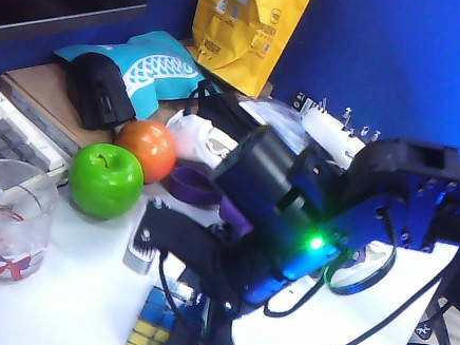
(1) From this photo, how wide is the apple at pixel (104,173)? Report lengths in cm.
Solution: 7.7
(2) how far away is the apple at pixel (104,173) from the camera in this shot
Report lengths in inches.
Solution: 19.8
